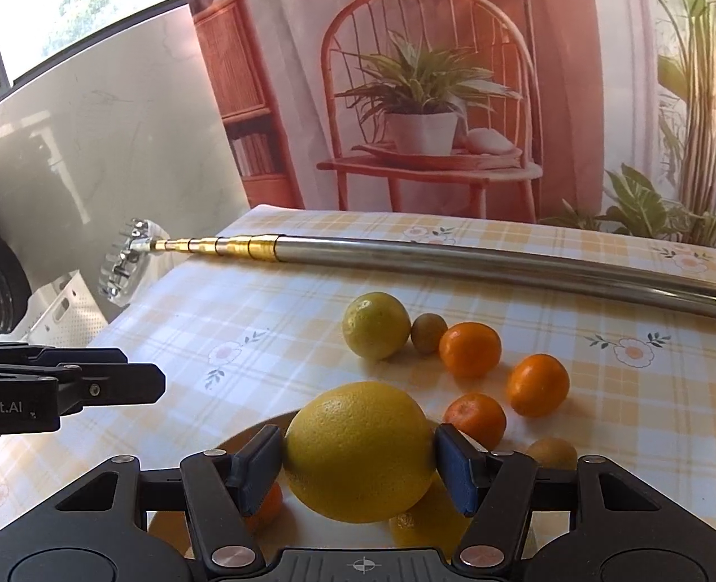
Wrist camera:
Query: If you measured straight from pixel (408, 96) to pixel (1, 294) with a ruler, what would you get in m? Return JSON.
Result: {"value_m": 1.343}
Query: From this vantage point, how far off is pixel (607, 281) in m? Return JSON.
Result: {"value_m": 0.293}
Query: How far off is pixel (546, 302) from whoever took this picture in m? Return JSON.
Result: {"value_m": 0.316}
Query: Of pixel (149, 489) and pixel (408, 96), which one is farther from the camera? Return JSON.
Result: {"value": "pixel (408, 96)"}
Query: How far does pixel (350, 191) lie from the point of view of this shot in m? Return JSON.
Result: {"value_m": 0.914}
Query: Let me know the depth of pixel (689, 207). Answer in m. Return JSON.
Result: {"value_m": 0.534}
